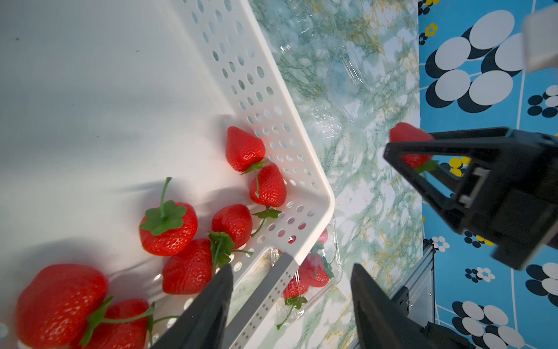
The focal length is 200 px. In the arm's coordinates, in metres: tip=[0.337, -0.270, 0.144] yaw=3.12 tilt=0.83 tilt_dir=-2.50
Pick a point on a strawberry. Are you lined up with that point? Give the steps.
Strawberry: pixel (169, 222)
Where the gripper would land, going straight down: (203, 219)
Gap right in the picture ≈ -0.035 m
Gap up in the picture ≈ 0.010 m
Picture right, in the arm's axes = (cos(yaw), sin(yaw)) = (cos(3.12), sin(3.12)) = (-1.000, 0.022)
Picture up, in the arm's axes = (-sin(yaw), cos(yaw)) = (-0.022, -1.000)
Move = gap right × picture right + gap up × picture up = -0.035 × (-1.000, 0.022) + 0.010 × (-0.022, -1.000) = (0.035, -0.011) m
Goal = tip + move = (0.337, -0.270) + (0.035, -0.011) = (0.372, -0.281) m
Distance to move = √(0.035² + (-0.011)²) = 0.037 m
Lined up (within 0.02 m)? 0.037 ≥ 0.02, so no
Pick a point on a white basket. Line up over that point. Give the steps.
White basket: pixel (121, 98)
Where the gripper would land, going straight down: (203, 219)
Gap right in the picture ≈ -0.063 m
Gap up in the picture ≈ 0.099 m
Picture right, in the arm's axes = (cos(yaw), sin(yaw)) = (cos(3.12), sin(3.12)) = (-1.000, 0.022)
Picture up, in the arm's axes = (-sin(yaw), cos(yaw)) = (-0.022, -1.000)
Move = gap right × picture right + gap up × picture up = -0.063 × (-1.000, 0.022) + 0.099 × (-0.022, -1.000) = (0.061, -0.100) m
Goal = tip + move = (0.337, -0.270) + (0.061, -0.100) = (0.398, -0.370) m
Distance to move = √(0.061² + (-0.100)²) = 0.117 m
Lined up to begin with (within 0.02 m)? 0.117 ≥ 0.02, so no
